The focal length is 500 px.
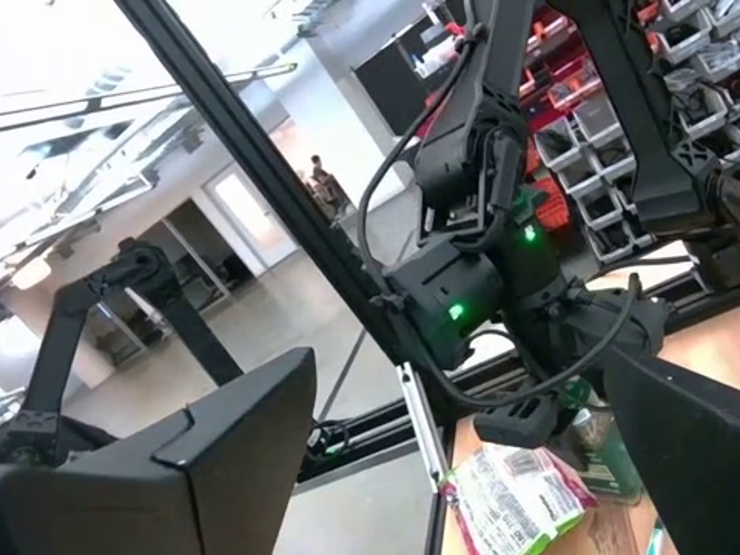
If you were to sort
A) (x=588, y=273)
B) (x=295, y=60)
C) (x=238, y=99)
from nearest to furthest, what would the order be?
1. (x=238, y=99)
2. (x=588, y=273)
3. (x=295, y=60)

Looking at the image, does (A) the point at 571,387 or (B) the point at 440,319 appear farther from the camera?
(A) the point at 571,387

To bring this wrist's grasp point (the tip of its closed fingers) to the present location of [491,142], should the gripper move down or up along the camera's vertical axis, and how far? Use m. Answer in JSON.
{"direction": "up", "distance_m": 0.108}

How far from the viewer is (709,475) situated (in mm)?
70

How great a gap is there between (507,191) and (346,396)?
2609 mm

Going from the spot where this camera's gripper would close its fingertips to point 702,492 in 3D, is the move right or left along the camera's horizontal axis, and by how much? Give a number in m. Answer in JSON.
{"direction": "right", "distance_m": 0.032}

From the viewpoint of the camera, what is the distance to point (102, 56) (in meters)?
3.93

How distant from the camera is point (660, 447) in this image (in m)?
0.08

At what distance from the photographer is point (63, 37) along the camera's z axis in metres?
3.66

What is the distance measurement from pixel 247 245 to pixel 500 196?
518.1 centimetres

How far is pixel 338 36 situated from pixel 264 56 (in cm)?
76.9

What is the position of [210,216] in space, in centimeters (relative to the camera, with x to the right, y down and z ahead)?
(-161.5, -62.1, 523.3)

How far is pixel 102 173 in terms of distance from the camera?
502.8 centimetres

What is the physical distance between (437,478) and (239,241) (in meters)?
4.98

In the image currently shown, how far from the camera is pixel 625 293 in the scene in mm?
355

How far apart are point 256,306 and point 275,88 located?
222.5 centimetres

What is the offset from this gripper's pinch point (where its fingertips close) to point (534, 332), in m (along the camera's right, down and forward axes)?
(0.097, 0.020, 0.238)

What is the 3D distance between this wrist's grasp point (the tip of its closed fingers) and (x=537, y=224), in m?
0.25

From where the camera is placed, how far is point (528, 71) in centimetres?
192.9

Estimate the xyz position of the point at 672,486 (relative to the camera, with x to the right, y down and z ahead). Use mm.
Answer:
(51, 35, 79)

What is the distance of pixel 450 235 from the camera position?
32.8 centimetres

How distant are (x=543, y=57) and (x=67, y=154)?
4422 mm

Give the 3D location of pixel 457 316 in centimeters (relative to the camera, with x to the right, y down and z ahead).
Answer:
(5.4, 2.4, 30.6)

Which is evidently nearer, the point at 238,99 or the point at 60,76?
the point at 238,99

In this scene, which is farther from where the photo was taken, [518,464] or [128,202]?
[128,202]

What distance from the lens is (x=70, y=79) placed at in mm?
3864

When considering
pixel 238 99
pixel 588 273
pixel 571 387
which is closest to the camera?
pixel 571 387
